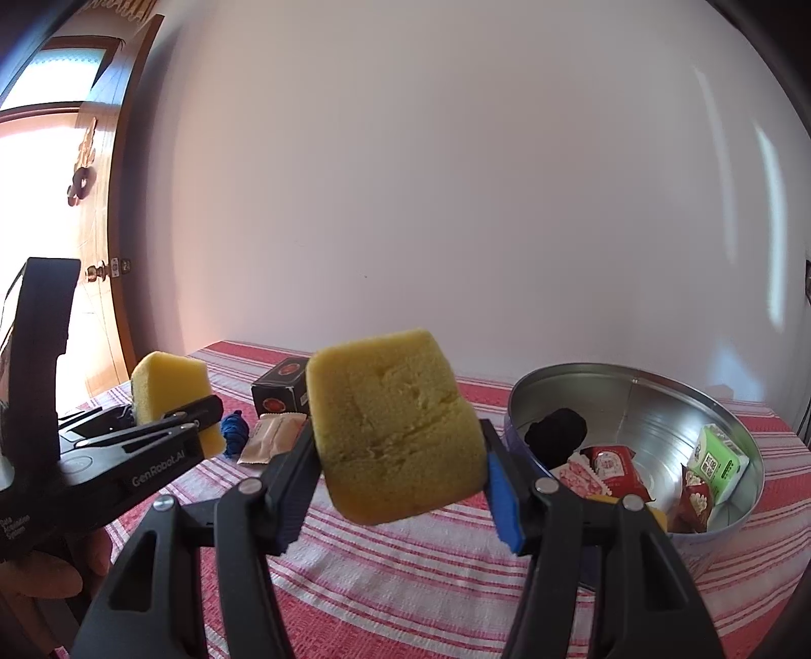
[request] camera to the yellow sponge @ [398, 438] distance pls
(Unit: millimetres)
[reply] Approximately 96 mm.
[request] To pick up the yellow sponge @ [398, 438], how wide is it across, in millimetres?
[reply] Approximately 53 mm.
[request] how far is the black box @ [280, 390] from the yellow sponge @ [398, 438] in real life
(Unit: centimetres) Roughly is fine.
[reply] Approximately 24 cm.
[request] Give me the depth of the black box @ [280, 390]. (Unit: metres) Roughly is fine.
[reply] Approximately 0.30 m.
